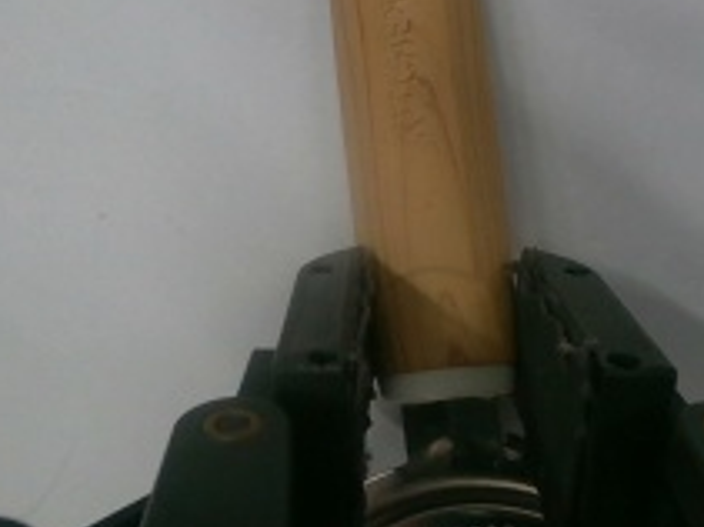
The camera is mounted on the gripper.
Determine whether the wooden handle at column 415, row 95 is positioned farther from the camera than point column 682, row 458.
yes
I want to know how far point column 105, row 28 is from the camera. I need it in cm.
around 13.7 centimetres
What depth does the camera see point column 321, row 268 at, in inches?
around 3.8 inches
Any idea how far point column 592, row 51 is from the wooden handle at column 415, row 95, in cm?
around 4.5 centimetres
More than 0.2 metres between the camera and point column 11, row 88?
no
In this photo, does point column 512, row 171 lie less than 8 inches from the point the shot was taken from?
yes
